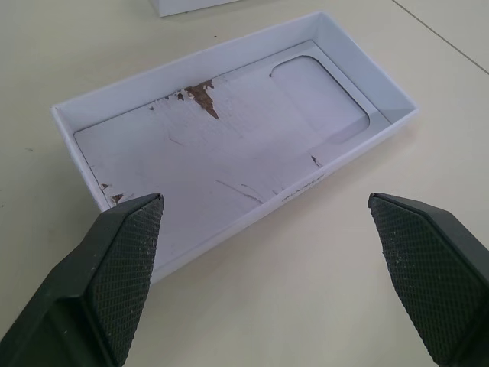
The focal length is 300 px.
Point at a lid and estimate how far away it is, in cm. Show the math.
Position in the image: (228, 145)
Endpoints: (194, 53), (285, 203)
Size in pixels = sqrt((285 - 194)^2 + (203 - 53)^2) = 175 px
True size ≈ 12.1 cm
Depth = focal length * true size / size in pixels = 300 * 12.1 / 175 = 20.7 cm
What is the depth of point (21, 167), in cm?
17.9
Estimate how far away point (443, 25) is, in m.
0.32
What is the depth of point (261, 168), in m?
0.20
